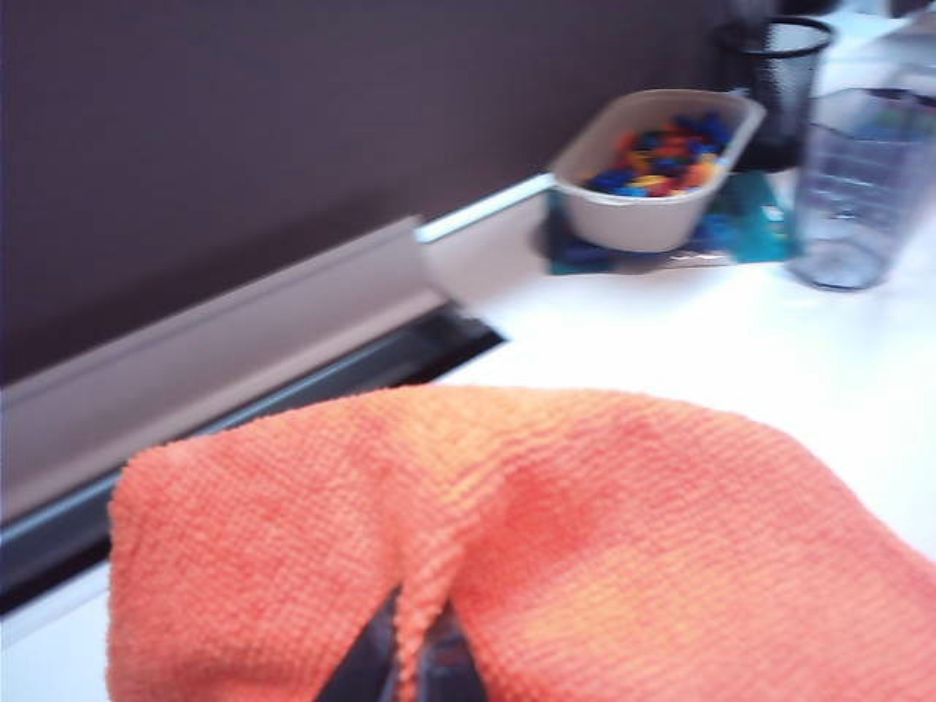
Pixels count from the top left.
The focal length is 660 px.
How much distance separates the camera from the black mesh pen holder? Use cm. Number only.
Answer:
48.7
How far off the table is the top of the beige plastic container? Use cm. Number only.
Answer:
6.0
